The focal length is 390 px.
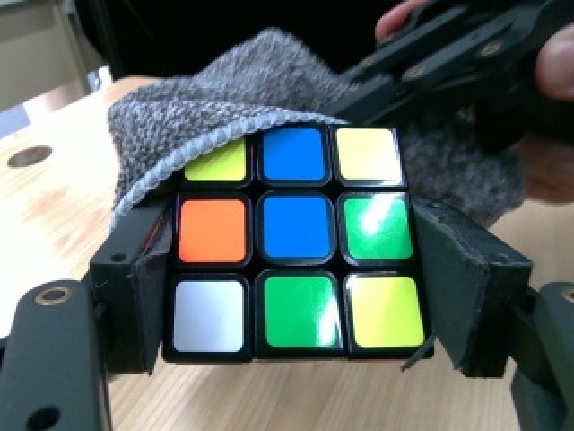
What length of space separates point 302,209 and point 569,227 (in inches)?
10.77

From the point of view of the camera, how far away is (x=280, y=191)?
3.80 inches

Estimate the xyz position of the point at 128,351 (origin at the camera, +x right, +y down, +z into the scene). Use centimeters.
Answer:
(-3.0, 2.6, 7.1)

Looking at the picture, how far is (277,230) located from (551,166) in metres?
0.135

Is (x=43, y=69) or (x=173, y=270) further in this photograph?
(x=43, y=69)

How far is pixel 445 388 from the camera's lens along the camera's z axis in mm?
199

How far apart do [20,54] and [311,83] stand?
5.766ft

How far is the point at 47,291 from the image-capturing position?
2.59 inches

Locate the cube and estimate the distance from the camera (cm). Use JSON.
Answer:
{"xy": [296, 243], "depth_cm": 9.1}

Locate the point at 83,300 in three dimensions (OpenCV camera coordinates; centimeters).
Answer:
(-3.5, 1.5, 6.4)

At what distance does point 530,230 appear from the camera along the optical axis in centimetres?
28.8

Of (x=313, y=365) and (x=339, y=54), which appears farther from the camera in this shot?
(x=339, y=54)

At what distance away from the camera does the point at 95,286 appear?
0.068 m

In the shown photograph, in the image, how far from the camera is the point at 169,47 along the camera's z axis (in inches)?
53.18

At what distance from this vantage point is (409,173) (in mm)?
152

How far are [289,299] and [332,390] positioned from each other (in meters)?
0.134

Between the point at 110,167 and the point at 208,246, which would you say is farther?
the point at 110,167

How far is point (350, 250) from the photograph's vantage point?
0.297 feet
